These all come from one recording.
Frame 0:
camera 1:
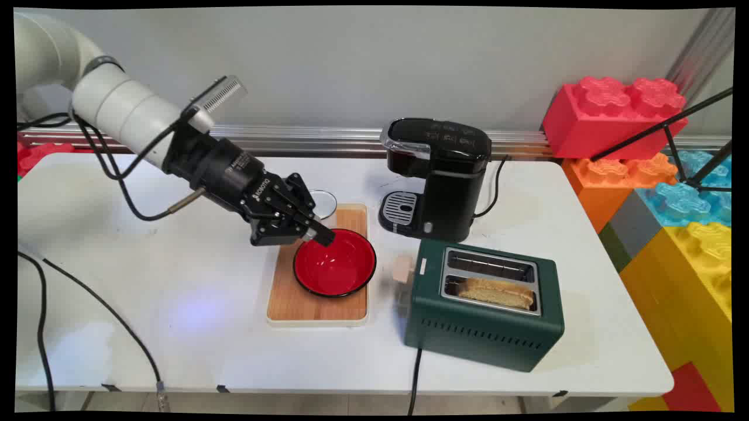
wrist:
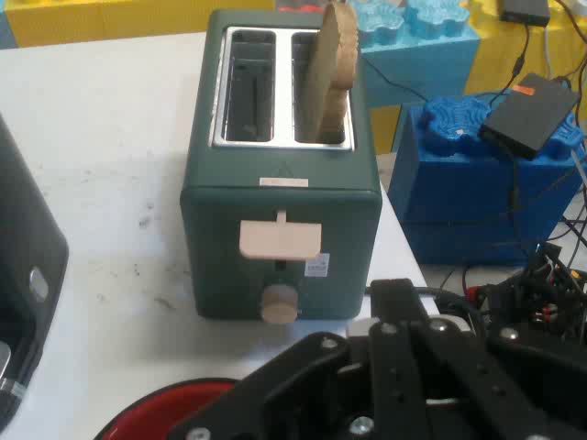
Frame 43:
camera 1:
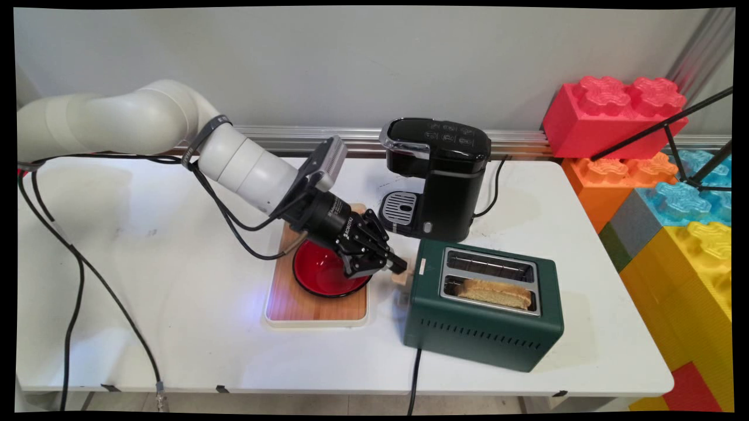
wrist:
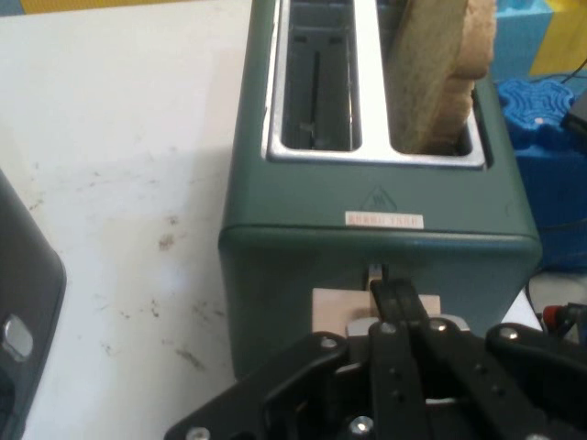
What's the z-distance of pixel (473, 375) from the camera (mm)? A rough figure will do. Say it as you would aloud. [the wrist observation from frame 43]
One hundred thirteen millimetres

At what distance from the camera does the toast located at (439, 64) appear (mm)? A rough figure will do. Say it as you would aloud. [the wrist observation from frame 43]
Two hundred thirty-nine millimetres

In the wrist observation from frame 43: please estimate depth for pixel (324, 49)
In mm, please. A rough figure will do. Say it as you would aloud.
Three hundred twenty-seven millimetres

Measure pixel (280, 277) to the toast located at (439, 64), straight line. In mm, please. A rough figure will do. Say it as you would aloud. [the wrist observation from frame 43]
One hundred fourteen millimetres

